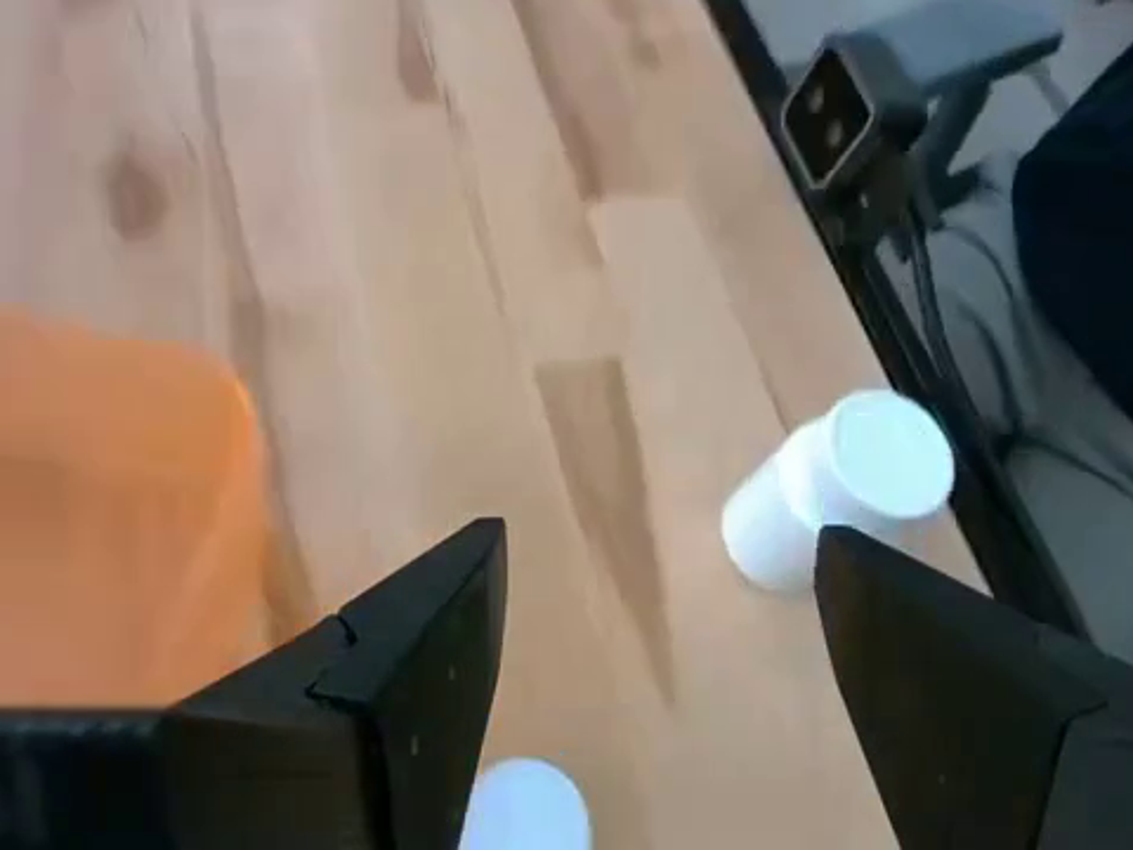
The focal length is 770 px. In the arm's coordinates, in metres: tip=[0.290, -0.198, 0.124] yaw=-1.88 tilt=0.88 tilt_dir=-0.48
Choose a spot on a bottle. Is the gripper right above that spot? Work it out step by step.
Bottle: pixel (858, 473)
Spot straight below the gripper: (547, 717)
Error right in the picture ≈ 0.070 m
Error up in the picture ≈ 0.052 m
Picture right, in the arm's axes = (cos(yaw), sin(yaw)) = (cos(-1.88), sin(-1.88)) = (-0.304, -0.953)
Picture up, in the arm's axes = (-sin(yaw), cos(yaw)) = (0.953, -0.304)
Move = error right · picture right + error up · picture up = 0.070 · (-0.304, -0.953) + 0.052 · (0.953, -0.304) = (0.028, -0.083) m
Target = tip + move = (0.290, -0.198) + (0.028, -0.083) = (0.318, -0.281) m
Length of the move = √(0.028² + (-0.083)²) = 0.088 m
Lined up (within 0.02 m)? 0.088 ≥ 0.02, so no
